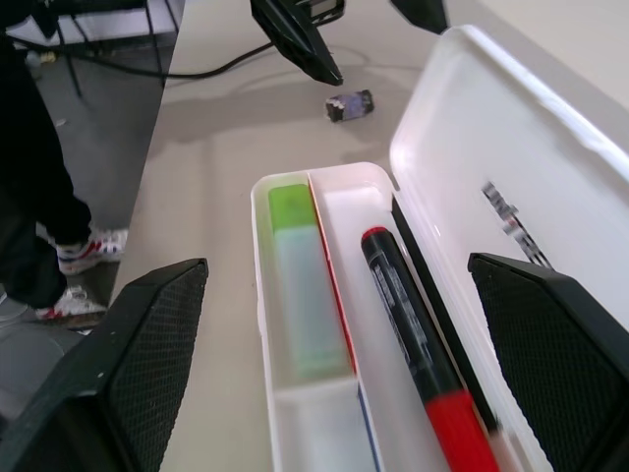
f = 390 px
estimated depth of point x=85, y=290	87.6cm
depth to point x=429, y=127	21.5cm
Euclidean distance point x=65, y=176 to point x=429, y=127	86.3cm
